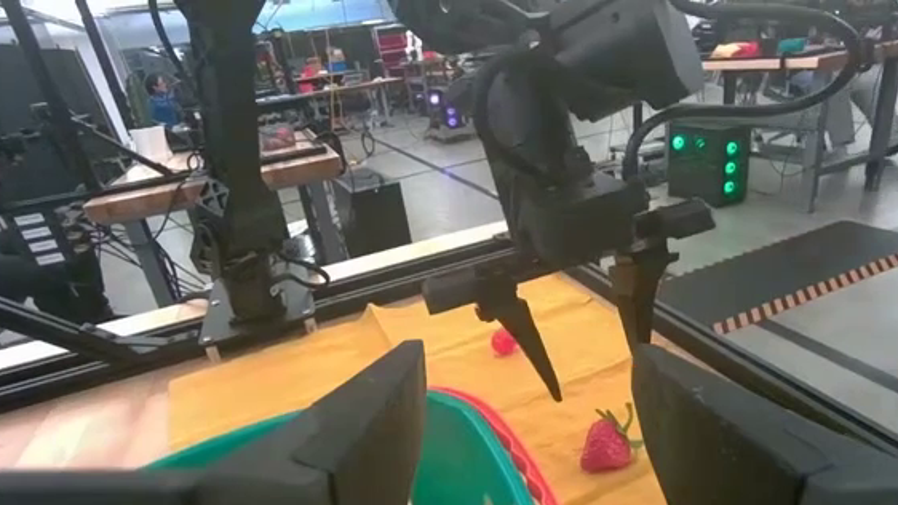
Input: Determine the lateral and vertical displacement of the end effector required to align it with the strawberry @ (609, 449) in the end effector's frame. No need to be exact.
Output: 7 cm to the right and 17 cm down
Input: How far in front of the end effector tip, along its axis, is the strawberry @ (609, 449)? No need to be exact.
Output: about 19 cm
